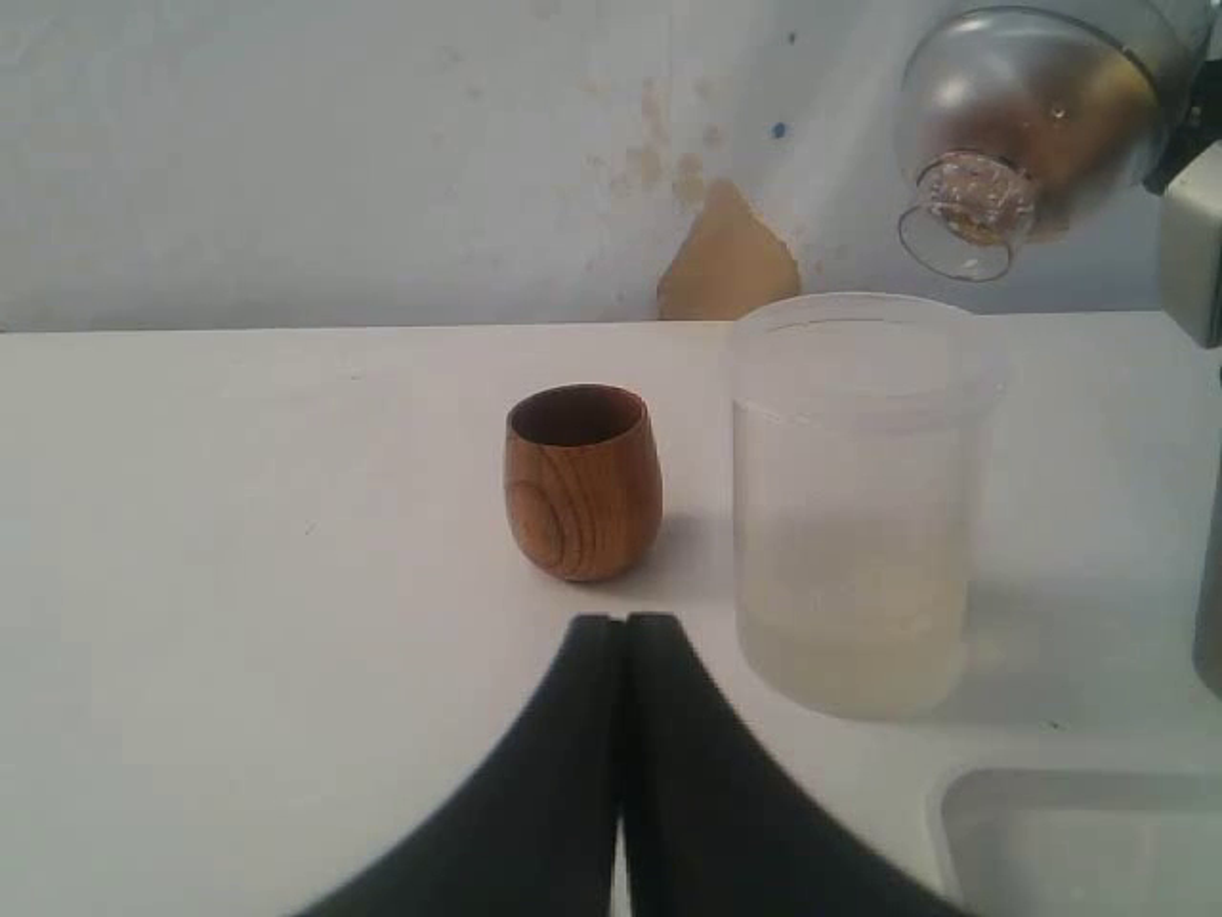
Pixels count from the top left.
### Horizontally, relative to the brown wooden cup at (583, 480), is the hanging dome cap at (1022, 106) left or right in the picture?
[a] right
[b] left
a

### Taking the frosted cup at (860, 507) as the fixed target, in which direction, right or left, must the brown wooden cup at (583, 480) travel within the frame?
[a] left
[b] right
b

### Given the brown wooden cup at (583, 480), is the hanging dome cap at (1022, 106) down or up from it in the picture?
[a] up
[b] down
a

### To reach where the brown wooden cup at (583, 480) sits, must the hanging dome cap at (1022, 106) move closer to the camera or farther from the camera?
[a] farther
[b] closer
a

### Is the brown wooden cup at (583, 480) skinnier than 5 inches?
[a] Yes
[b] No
a

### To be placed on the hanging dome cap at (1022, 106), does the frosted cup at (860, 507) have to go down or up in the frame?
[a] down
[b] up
b

